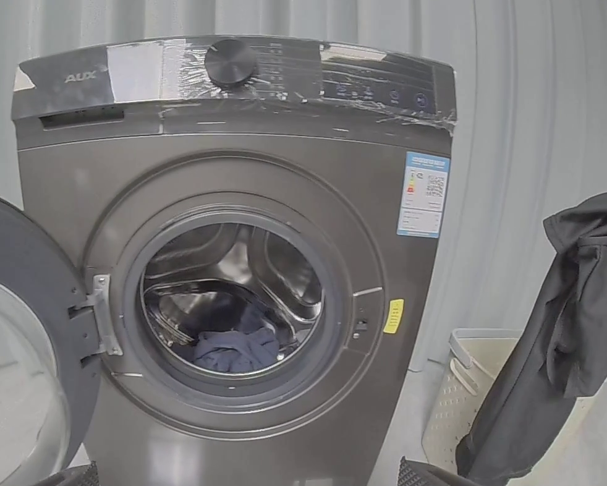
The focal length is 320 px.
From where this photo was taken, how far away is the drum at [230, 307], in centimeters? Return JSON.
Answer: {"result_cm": 80.0}
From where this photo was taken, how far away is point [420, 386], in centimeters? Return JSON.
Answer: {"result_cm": 107.9}
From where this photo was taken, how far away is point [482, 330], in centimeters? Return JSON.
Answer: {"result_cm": 77.4}
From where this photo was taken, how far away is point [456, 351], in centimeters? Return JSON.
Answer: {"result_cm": 68.4}
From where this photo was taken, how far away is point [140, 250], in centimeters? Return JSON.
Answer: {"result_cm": 39.8}
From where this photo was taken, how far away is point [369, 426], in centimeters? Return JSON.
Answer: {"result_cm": 52.3}
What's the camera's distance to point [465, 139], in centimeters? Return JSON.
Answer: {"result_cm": 99.6}
